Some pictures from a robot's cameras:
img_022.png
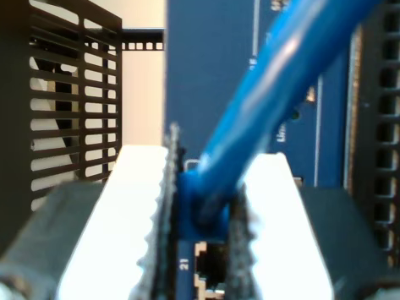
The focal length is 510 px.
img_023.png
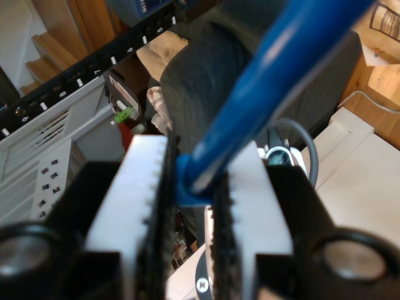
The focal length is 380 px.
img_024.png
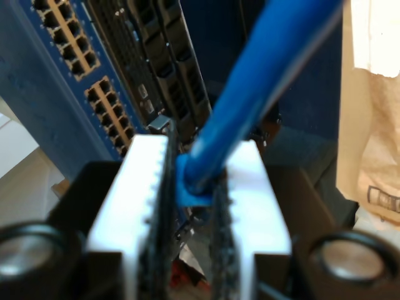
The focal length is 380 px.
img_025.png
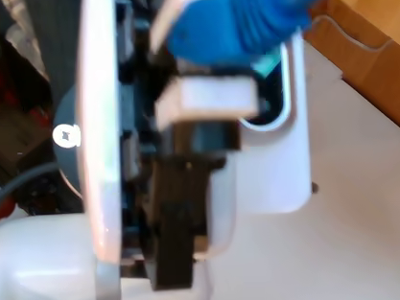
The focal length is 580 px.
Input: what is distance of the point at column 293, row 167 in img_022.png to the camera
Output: 13.3 cm
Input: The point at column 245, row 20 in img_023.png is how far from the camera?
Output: 107.5 cm
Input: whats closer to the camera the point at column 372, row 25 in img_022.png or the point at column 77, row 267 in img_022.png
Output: the point at column 77, row 267 in img_022.png
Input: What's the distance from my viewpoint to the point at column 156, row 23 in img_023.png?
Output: 45.2 cm
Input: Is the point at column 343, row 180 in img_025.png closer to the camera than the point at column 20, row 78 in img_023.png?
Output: yep
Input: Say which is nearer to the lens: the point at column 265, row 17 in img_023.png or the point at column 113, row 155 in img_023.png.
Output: the point at column 265, row 17 in img_023.png
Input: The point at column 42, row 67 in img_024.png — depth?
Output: 32.6 cm
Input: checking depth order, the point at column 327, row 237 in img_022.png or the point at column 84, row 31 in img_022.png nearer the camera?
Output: the point at column 327, row 237 in img_022.png
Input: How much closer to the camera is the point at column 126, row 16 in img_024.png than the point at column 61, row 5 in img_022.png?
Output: 12.5 cm
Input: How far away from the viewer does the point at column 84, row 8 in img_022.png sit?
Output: 49.9 cm
